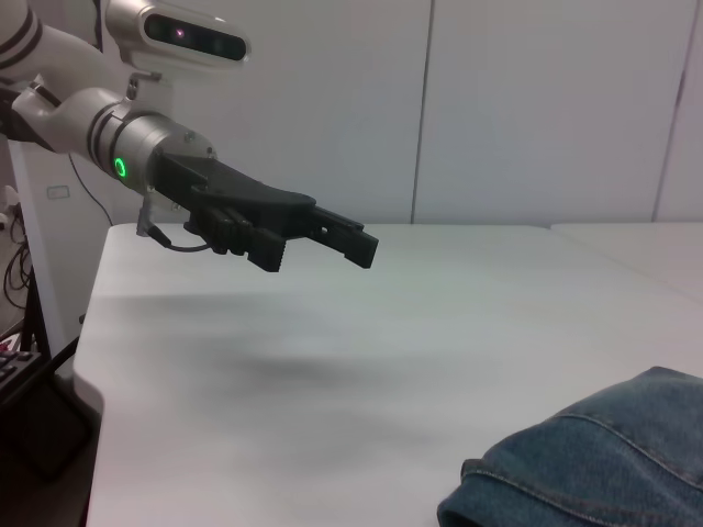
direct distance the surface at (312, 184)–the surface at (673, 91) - 21.0 in
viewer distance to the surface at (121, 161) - 17.8 in
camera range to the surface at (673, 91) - 37.6 in
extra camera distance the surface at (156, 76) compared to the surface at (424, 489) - 4.1 in
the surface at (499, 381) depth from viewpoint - 19.3 in
